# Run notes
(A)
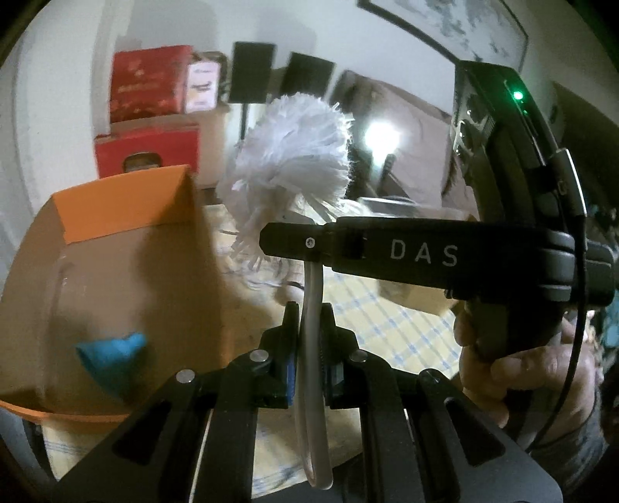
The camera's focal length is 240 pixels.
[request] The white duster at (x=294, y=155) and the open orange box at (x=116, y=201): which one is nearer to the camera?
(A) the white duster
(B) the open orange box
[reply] (A)
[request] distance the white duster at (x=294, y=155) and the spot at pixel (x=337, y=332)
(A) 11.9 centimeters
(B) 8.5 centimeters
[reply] (A)
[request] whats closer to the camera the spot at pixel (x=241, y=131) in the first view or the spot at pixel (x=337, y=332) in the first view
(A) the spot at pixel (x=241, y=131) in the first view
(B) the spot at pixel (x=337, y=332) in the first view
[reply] (B)
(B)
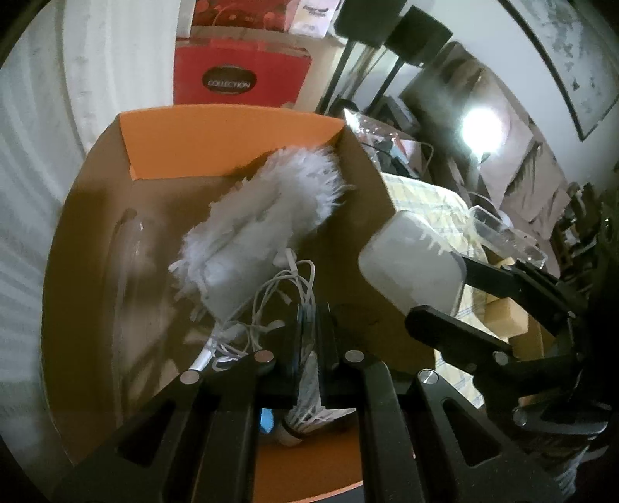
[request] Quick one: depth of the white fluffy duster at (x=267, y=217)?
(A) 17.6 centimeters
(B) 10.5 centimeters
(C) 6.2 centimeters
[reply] (A)
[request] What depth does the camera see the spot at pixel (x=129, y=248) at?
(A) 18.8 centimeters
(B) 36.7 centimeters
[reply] (A)
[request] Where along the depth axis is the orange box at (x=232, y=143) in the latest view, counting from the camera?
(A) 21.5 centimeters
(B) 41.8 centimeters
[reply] (A)
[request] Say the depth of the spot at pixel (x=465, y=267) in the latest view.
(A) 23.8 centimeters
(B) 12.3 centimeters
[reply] (B)
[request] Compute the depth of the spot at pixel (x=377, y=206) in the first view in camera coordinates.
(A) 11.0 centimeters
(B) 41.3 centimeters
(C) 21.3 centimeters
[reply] (B)
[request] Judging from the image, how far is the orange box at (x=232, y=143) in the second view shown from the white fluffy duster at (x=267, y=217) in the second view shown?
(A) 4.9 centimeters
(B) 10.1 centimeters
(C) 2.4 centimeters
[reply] (B)
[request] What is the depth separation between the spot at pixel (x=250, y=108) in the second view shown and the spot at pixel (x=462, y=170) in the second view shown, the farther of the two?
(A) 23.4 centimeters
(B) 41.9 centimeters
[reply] (B)
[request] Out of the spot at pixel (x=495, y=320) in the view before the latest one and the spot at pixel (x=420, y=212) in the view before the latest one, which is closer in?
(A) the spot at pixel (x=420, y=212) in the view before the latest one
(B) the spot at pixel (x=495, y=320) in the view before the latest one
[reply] (B)
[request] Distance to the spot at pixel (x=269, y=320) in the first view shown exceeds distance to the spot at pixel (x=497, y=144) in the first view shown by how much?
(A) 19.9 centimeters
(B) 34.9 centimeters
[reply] (A)
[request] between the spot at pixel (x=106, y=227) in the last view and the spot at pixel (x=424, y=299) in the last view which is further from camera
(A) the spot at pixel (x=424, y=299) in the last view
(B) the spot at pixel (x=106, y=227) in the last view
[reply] (B)
